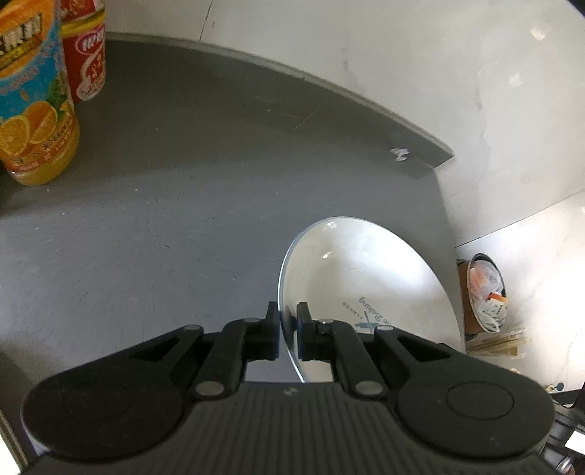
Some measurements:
Q1. Depth of the point at 272,406 from the viewer in meters?
A1. 0.053 metres, roughly.

Q2. Depth of the point at 208,60 from the viewer in meters?
A2. 0.241 metres, roughly.

Q3. Depth of the point at 243,212 from the viewer in meters?
A3. 0.247 metres, roughly.

Q4. Depth of the point at 450,274 from the viewer in meters?
A4. 0.359 metres, roughly.

Q5. Depth of the point at 286,185 from the viewer in meters?
A5. 0.277 metres, roughly.

Q6. Depth of the point at 297,152 from the viewer in meters?
A6. 0.298 metres, roughly.

